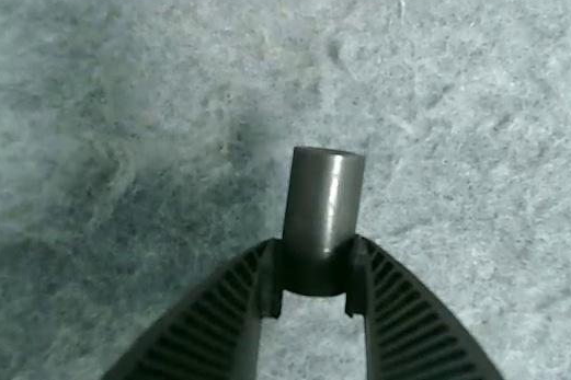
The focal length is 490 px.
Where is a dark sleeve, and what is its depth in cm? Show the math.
Position in the image: (324, 209)
Endpoints: (310, 296), (330, 149)
Size in pixels = sqrt((330 - 310)**2 + (296 - 149)**2) = 148 px
Physical size ~ 3.7 cm
Distance from the camera = focal length * physical size / size in pixels = 490 * 3.7 / 148 = 12.2 cm
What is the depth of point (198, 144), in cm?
17.7
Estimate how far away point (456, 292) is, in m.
0.172
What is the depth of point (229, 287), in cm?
10.5
